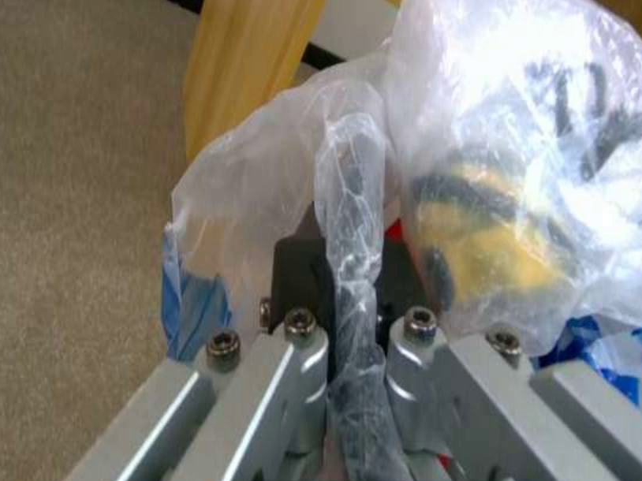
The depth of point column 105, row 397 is 45 centimeters.
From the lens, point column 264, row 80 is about 46 centimeters away.
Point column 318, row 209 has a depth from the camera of 12 centimeters.
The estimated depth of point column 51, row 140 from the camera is 57 centimeters.
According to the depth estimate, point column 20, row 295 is 45 centimeters from the camera.
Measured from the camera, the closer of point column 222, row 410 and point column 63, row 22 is point column 222, row 410.
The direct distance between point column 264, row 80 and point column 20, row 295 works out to 36 centimeters.
